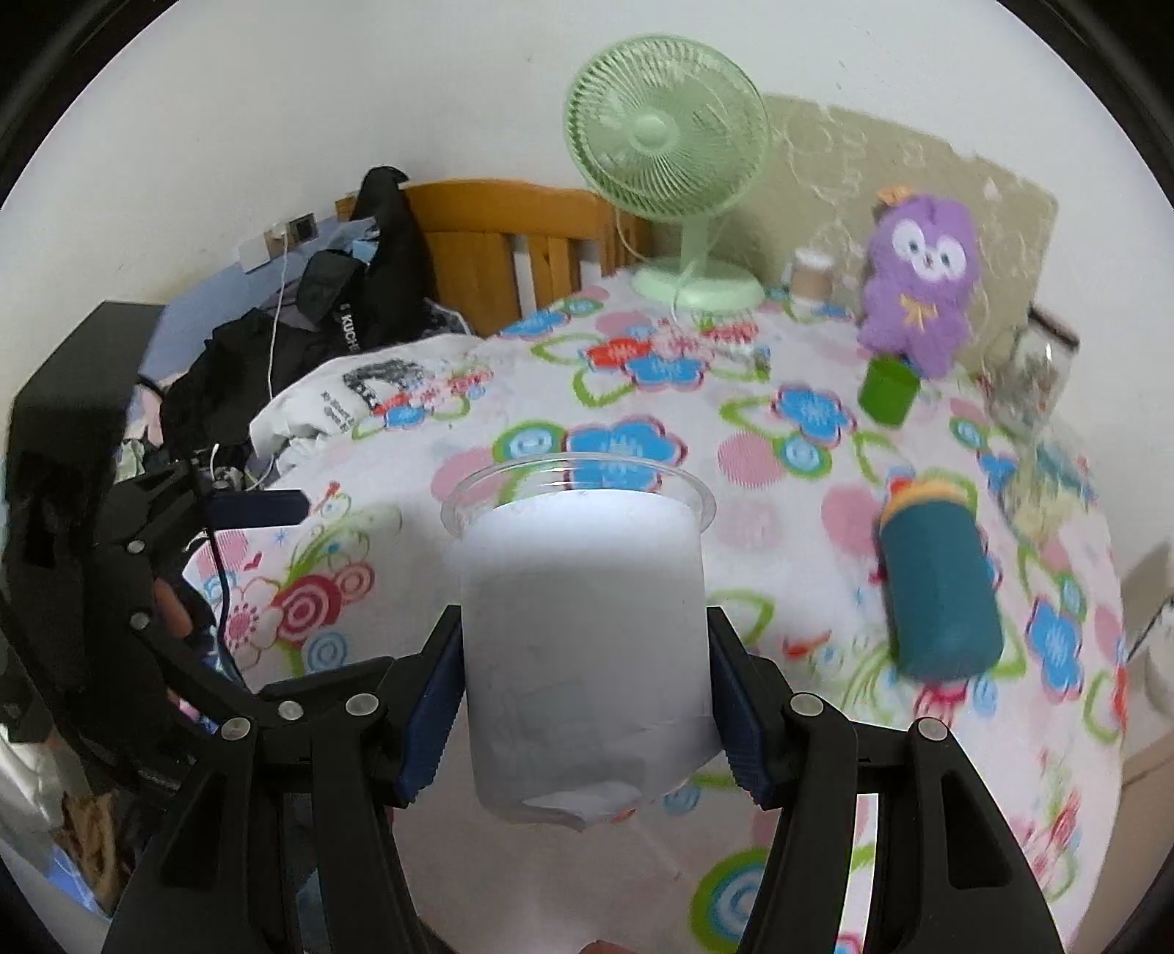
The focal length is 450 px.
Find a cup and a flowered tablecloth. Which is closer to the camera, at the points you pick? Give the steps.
Cup: at (584, 646), depth ≈ 8.6 cm
Flowered tablecloth: at (793, 529), depth ≈ 26.4 cm
Depths: 8.6 < 26.4
Closer: cup
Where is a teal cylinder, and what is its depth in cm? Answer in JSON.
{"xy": [936, 580], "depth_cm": 17.8}
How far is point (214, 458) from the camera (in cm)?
70.1
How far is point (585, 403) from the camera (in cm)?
36.3
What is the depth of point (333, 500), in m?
0.303
